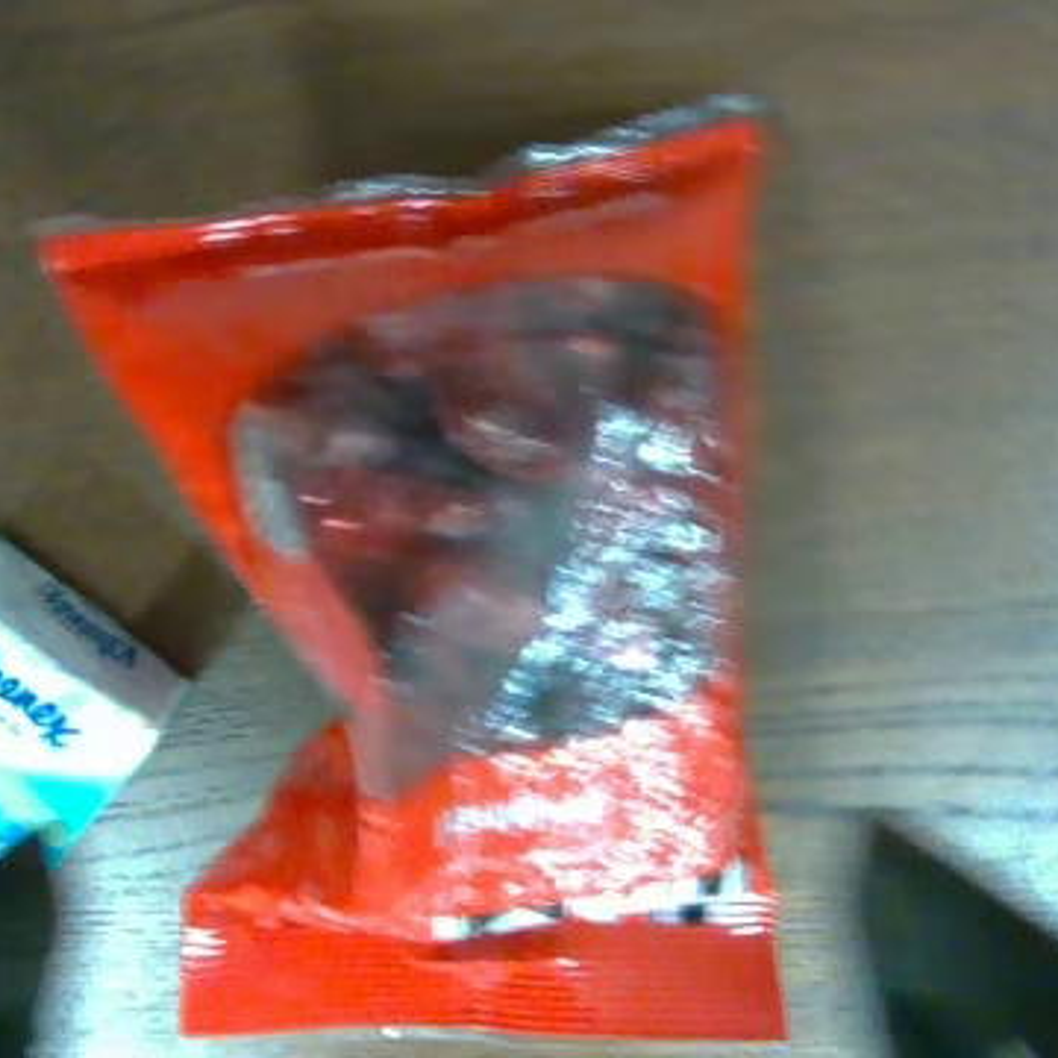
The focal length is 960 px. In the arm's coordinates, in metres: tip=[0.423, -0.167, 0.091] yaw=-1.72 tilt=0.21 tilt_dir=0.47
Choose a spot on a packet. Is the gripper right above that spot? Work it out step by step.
Packet: at (13, 703)
Going straight down, the gripper lands at: (521, 566)
Gap right in the image ≈ -0.093 m
Gap up in the image ≈ -0.024 m
Image right, in the arm's axes = (cos(yaw), sin(yaw)) = (cos(-1.72), sin(-1.72)) = (-0.149, -0.989)
Image up, in the arm's axes = (-sin(yaw), cos(yaw)) = (0.989, -0.149)
Move = gap right * image right + gap up * image up = -0.093 * (-0.149, -0.989) + (-0.024) * (0.989, -0.149) = (-0.010, 0.096) m
Target = tip + move = (0.423, -0.167) + (-0.010, 0.096) = (0.413, -0.071) m
Distance to move = sqrt((-0.010)^2 + 0.096^2) = 0.097 m
Lined up (within 0.02 m)? 0.097 >= 0.02, so no
